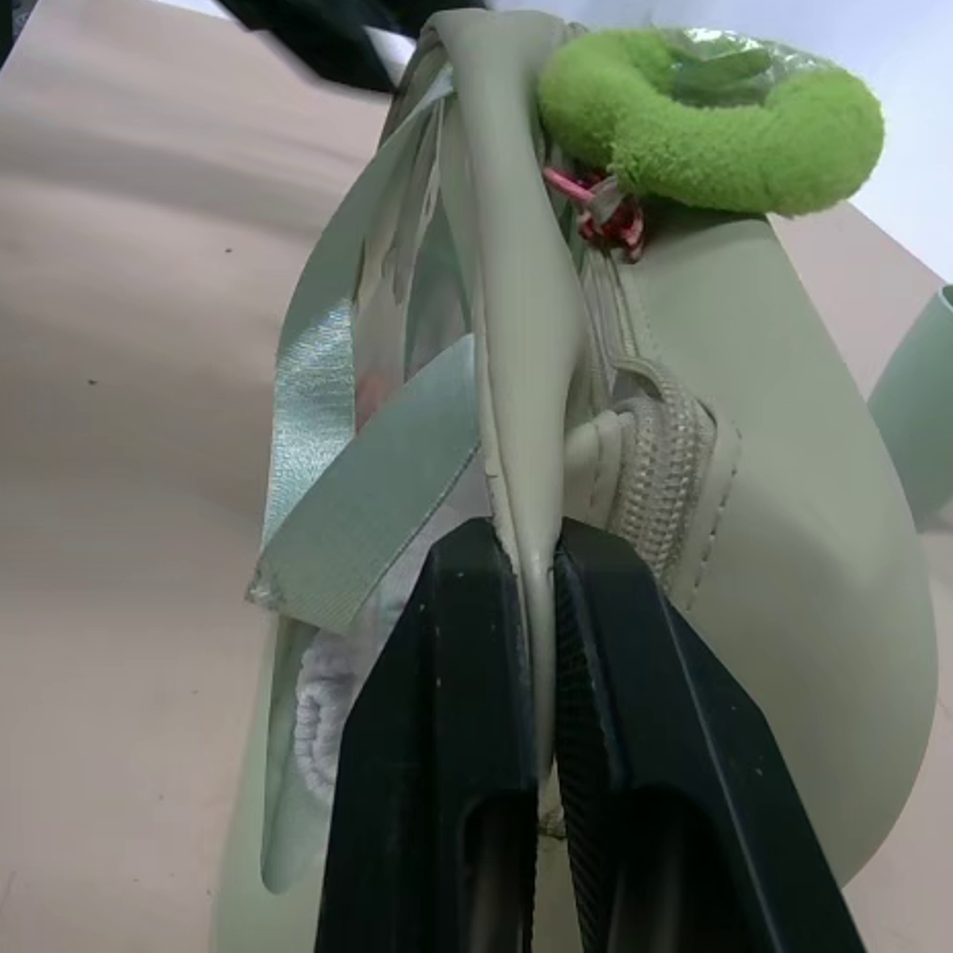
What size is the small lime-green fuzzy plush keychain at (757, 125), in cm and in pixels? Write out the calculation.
Physical size ≈ 6.2 cm
Edge pixels: (540, 94), (883, 143)
Apparent size = sqrt((883 - 540)^2 + (143 - 94)^2) = 346 px
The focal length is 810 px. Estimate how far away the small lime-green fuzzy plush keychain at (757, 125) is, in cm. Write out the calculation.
Distance from the camera = focal length * physical size / apparent size = 810 * 6.2 / 346 = 14.5 cm
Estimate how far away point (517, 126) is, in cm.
14.7
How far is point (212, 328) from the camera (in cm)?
33.8
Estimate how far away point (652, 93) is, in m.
0.148
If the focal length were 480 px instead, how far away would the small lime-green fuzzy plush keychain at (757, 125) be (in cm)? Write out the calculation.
Distance from the camera = focal length * physical size / apparent size = 480 * 6.2 / 346 = 8.6 cm
